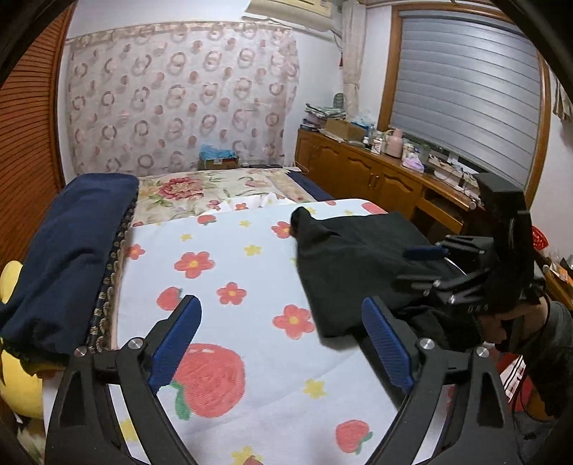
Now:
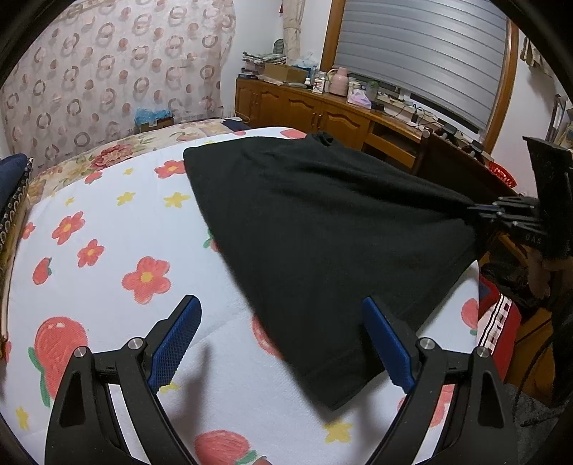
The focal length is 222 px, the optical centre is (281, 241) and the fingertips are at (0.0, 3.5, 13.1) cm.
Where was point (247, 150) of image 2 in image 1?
[352, 228]
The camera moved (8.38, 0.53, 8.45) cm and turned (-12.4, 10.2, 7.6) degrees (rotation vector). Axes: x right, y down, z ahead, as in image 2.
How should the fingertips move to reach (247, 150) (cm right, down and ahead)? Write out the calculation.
Same point in image 1: (352, 228)
Lens distortion: too large to triangulate
Estimated depth ≈ 26.6 cm
Right of the camera ≈ -4.4 cm
Down from the camera ≈ -11.8 cm
From the fingertips = (right, down, depth) - fingertips = (-4.4, -11.8, 26.6) - (0.0, 3.5, 13.1) = (-4.4, -15.3, 13.5) cm
Between the fingers? no
